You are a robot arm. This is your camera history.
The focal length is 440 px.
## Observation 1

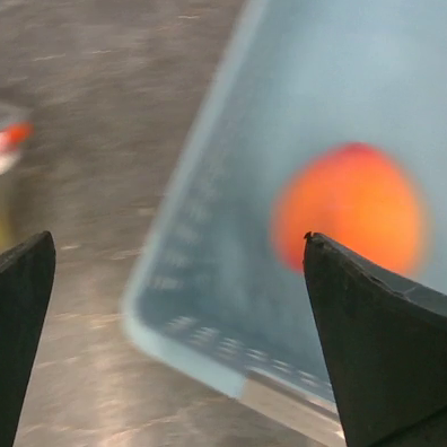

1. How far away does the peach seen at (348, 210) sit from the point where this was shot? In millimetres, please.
234mm
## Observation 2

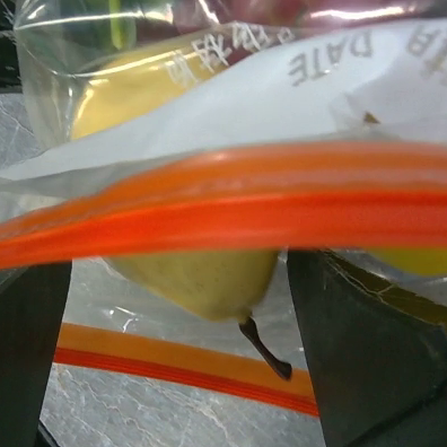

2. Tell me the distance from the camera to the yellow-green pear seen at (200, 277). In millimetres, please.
127mm
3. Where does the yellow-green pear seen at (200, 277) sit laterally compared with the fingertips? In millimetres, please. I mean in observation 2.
7mm to the right
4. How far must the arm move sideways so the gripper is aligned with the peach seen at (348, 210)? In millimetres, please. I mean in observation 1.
91mm to the right
